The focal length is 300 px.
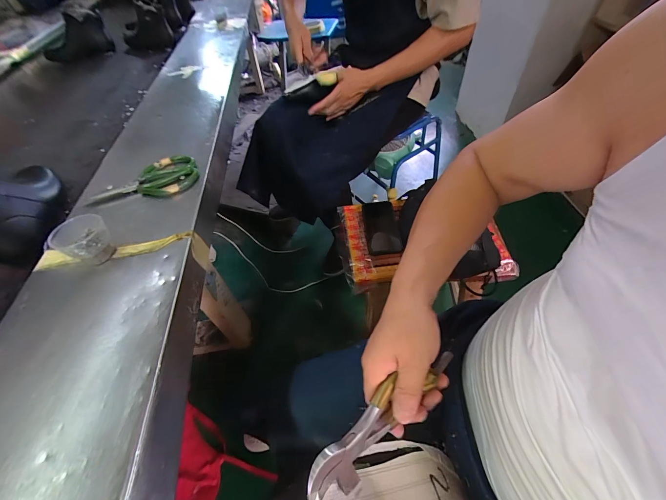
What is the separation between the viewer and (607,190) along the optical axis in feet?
0.752

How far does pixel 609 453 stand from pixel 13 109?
1.887 meters

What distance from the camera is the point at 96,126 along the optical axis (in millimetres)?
777

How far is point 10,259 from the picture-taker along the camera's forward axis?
47.5cm

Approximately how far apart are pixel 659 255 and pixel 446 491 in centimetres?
30.0

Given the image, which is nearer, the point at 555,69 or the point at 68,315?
the point at 68,315

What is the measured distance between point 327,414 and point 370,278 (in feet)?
0.965

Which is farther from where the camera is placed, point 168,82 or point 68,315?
point 168,82

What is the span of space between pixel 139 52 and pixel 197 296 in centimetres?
121.1

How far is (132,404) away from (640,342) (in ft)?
1.417

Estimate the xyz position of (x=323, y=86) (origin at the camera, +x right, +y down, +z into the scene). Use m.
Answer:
(-0.023, -0.408, 0.739)

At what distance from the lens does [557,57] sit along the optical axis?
1091 millimetres

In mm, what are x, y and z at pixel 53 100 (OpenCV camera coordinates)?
(-1141, -611, 1207)

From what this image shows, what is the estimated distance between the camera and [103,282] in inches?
15.76

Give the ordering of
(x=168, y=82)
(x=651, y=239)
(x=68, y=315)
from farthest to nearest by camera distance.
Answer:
(x=168, y=82)
(x=68, y=315)
(x=651, y=239)

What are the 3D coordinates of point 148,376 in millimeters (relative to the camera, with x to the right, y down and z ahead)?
(-196, 134, 314)

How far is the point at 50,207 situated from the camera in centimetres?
52.7

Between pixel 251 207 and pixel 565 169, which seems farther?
pixel 251 207

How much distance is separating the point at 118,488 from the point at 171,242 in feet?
0.926

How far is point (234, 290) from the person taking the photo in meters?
1.156

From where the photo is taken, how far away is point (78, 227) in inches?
16.66

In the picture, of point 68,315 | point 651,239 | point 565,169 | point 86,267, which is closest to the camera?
point 651,239

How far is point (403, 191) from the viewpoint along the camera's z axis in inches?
55.20
